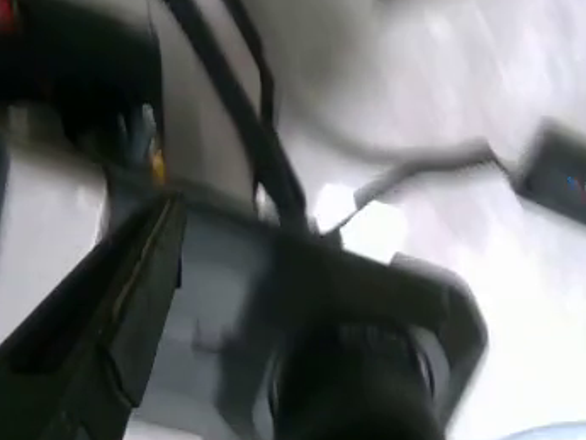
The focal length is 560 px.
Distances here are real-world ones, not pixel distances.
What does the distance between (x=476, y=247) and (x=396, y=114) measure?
0.23 metres

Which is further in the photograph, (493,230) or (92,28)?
(493,230)

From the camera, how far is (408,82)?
723 mm

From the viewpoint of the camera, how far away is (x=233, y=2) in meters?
0.70

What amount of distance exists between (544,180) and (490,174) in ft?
0.25

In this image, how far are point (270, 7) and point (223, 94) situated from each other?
0.13 m

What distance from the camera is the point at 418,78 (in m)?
0.72

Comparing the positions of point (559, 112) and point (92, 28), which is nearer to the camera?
point (92, 28)

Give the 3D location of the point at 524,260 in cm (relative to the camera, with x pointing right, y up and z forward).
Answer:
(34.1, -6.0, 78.3)

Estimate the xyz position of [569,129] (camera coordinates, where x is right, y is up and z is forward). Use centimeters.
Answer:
(38.4, 12.6, 72.8)

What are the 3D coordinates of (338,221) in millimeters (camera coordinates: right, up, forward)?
(66, -2, 786)

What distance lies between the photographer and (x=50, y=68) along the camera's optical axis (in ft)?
1.59

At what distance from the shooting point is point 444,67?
0.71 meters

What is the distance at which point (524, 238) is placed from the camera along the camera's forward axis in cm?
77.3

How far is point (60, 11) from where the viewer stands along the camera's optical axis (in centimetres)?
47.3

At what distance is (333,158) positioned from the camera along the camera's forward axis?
0.76 m

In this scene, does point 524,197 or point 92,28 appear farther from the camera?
point 524,197

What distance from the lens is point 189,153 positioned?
2.524 ft

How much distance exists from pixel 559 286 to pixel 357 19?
1.594ft

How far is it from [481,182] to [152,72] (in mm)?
474

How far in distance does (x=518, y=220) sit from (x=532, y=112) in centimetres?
15.3
